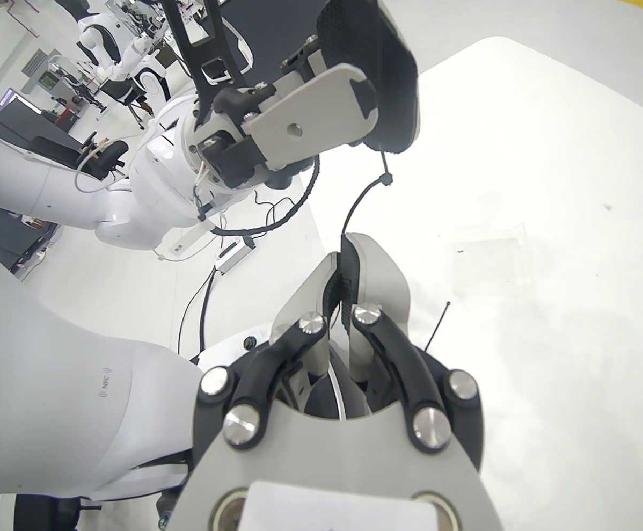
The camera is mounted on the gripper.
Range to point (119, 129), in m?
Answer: Point (119, 129) sits about 3.736 meters away.
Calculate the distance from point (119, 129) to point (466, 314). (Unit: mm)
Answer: Looks like 5129 millimeters.
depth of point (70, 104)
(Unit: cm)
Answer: Approximately 383.7 centimeters.
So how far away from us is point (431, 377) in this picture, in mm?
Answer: The depth is 71 millimeters.
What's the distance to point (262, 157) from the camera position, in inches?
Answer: It's about 4.2 inches away.
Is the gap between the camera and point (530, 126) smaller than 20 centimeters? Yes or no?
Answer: no
